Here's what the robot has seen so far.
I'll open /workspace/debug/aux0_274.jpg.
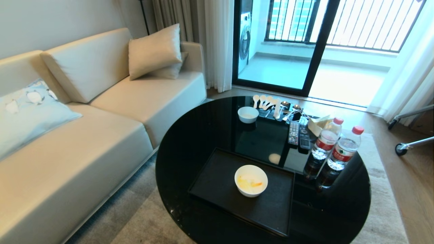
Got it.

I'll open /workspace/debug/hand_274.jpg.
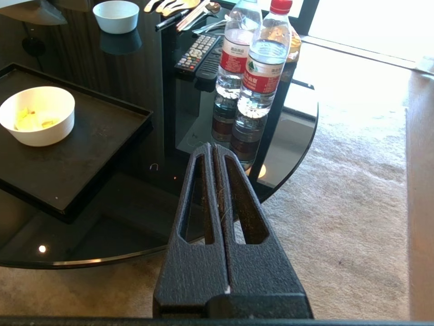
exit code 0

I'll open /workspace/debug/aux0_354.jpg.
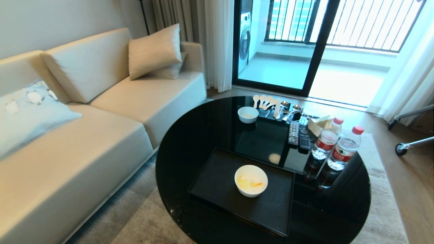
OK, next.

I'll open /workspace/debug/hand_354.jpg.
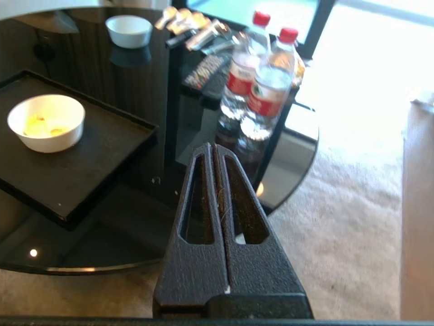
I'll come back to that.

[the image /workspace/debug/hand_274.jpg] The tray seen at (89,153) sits 460 mm from the camera.
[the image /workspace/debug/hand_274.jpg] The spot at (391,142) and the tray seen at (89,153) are 1265 mm apart.
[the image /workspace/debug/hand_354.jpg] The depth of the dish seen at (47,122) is 511 mm.
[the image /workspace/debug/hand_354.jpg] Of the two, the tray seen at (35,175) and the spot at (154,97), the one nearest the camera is the tray seen at (35,175).
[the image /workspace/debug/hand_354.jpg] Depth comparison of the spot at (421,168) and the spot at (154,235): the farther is the spot at (421,168).
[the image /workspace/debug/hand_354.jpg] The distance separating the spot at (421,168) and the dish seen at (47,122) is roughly 1488 mm.
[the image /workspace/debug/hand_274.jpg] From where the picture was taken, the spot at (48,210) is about 392 mm away.
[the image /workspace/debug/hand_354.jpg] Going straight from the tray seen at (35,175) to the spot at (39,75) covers 290 mm.
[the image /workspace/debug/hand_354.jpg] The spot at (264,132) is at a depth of 574 mm.
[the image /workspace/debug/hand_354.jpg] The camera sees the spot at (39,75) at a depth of 607 mm.
